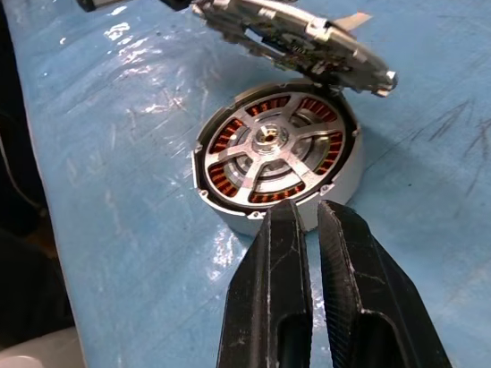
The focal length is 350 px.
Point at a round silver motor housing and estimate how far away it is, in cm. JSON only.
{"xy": [285, 141], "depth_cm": 18.3}
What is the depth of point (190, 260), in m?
0.199
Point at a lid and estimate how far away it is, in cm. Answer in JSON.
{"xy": [309, 45], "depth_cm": 14.2}
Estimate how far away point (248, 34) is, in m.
0.171
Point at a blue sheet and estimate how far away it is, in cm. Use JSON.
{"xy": [124, 81], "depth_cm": 33.8}
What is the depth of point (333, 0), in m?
0.308
